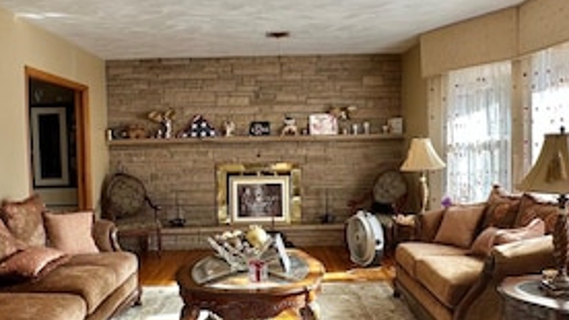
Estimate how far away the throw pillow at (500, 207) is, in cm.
424.8
